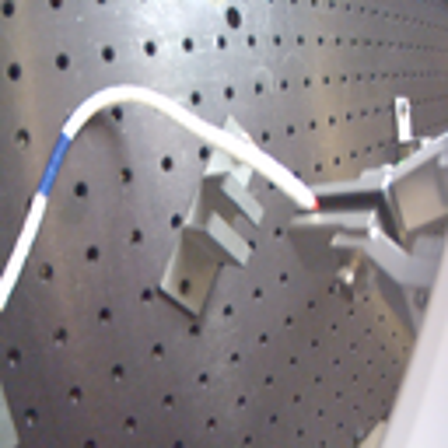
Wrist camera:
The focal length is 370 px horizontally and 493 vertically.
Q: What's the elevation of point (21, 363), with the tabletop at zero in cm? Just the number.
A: 0.0
